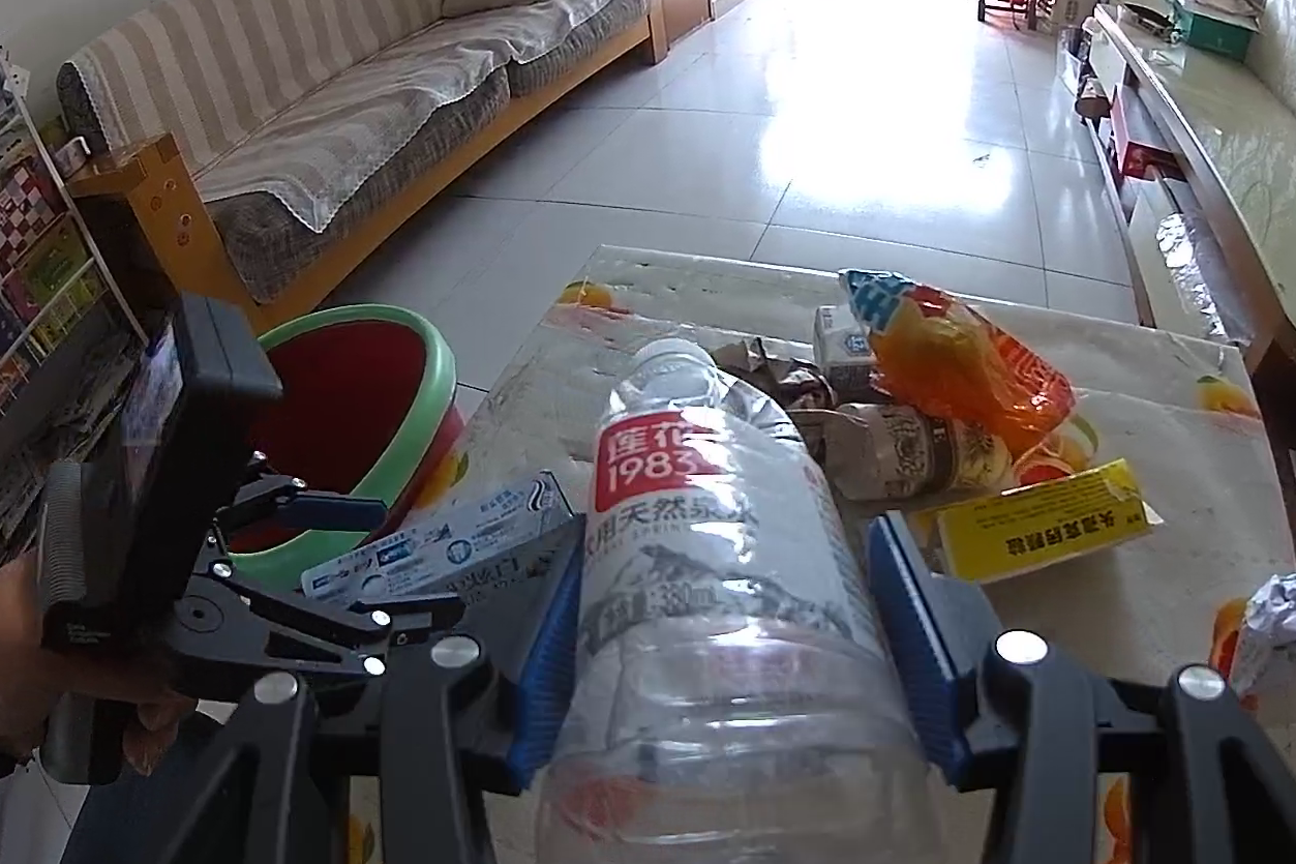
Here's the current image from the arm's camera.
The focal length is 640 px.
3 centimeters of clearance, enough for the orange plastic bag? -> no
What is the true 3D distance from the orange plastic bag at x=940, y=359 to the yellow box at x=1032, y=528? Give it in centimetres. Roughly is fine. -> 9 centimeters
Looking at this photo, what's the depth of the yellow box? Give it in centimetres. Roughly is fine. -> 26 centimeters
